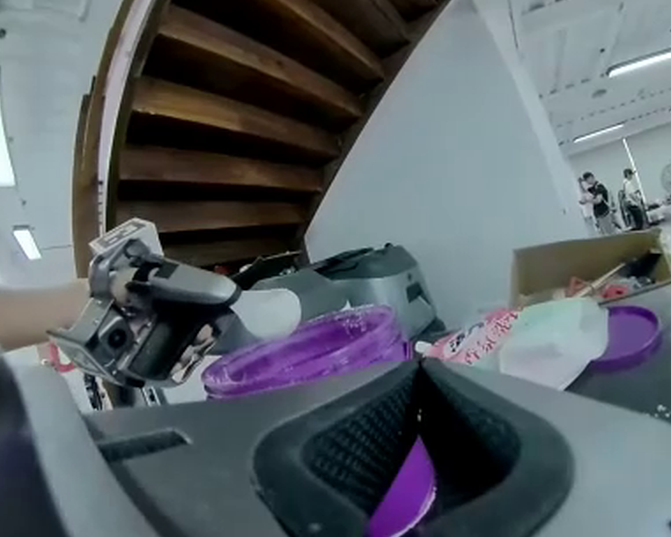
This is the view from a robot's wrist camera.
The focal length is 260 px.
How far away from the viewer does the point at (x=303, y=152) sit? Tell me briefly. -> I'd say 155.9 centimetres.
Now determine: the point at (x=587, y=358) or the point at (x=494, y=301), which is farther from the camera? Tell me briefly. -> That's the point at (x=494, y=301).
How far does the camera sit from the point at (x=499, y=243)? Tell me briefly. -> Somewhere near 119.8 centimetres.
